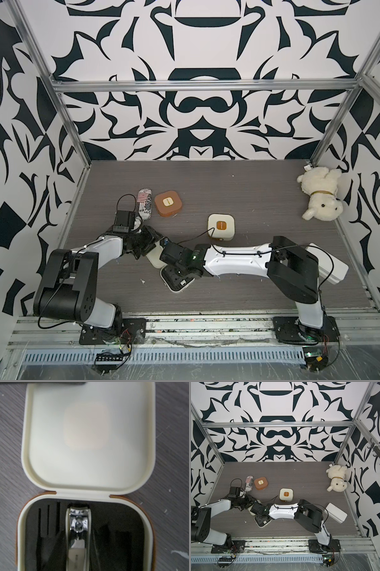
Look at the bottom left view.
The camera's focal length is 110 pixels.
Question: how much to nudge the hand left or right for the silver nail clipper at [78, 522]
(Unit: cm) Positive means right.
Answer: -0.4

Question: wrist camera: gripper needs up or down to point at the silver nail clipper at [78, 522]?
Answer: up

